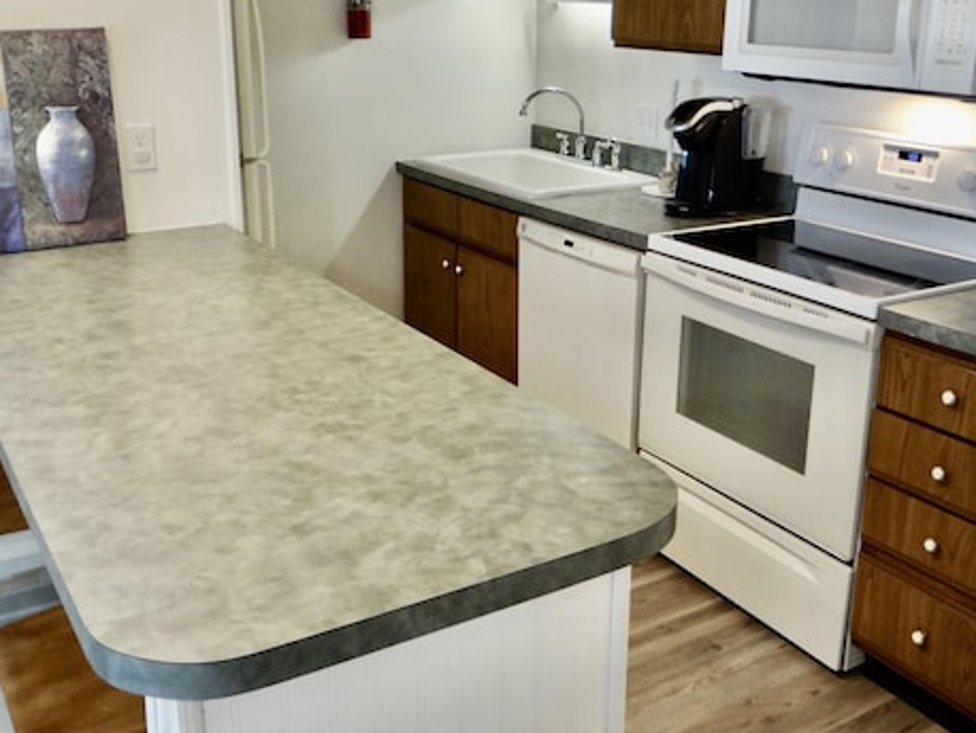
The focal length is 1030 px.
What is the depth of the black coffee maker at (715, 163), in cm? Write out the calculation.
Opposite edges: (714, 97), (714, 214)
True size ≈ 35.3 cm
Apparent size = 214 - 97 = 117 px
Depth = focal length × true size / apparent size = 1030 × 35.3 / 117 = 310.8 cm
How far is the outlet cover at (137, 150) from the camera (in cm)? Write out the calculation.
Opposite edges: (140, 123), (140, 172)
True size ≈ 13.0 cm
Apparent size = 172 - 123 = 49 px
Depth = focal length × true size / apparent size = 1030 × 13.0 / 49 = 273.3 cm
